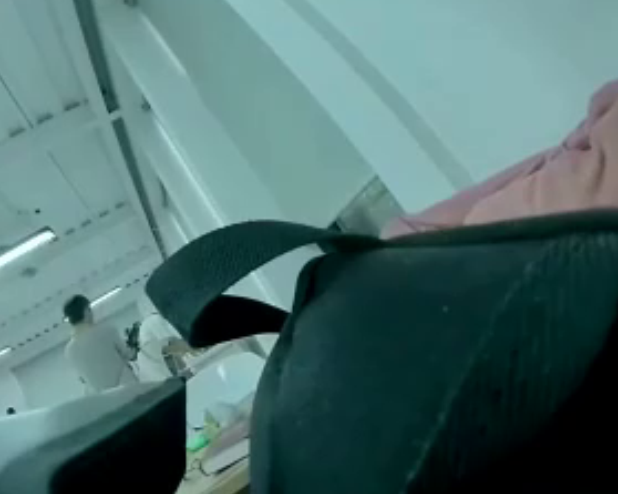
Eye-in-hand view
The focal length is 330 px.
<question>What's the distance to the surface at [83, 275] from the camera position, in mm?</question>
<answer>Around 4504mm.</answer>
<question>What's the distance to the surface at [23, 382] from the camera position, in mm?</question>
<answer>Around 4447mm.</answer>
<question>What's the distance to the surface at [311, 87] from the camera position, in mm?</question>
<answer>Around 497mm.</answer>
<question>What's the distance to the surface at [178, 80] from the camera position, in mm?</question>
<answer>Around 1386mm.</answer>
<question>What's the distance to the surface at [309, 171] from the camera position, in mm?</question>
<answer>Around 1078mm.</answer>
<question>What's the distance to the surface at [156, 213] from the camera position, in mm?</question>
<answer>Around 4253mm.</answer>
